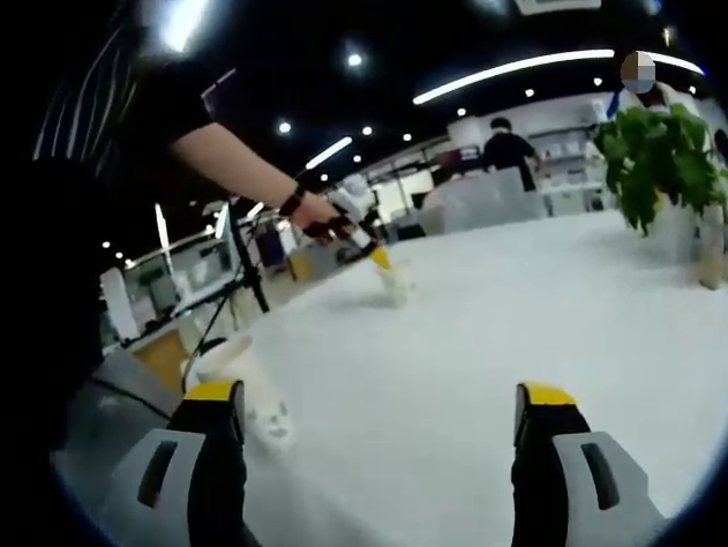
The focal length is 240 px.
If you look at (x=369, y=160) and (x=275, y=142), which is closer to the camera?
(x=275, y=142)

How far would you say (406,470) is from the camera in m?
0.14

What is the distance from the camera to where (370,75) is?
8.381 ft

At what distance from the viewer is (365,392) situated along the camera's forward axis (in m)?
0.26

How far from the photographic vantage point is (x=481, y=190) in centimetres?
102.9

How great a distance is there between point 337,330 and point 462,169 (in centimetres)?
293.3

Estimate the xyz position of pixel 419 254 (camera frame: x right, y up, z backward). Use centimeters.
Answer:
(20.6, 7.1, -89.6)

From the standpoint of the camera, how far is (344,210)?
18.36 inches

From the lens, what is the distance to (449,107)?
3.90 metres

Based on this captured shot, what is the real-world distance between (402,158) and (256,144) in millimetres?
3444

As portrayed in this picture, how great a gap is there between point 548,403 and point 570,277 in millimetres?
382

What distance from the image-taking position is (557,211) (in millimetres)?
1963

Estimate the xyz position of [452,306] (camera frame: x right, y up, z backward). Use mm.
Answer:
(150, -56, -393)

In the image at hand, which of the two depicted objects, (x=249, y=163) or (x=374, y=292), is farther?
(x=374, y=292)

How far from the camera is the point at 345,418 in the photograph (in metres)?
0.22

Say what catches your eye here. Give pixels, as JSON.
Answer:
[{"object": "plant", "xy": [659, 158]}]

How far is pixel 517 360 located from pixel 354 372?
201mm
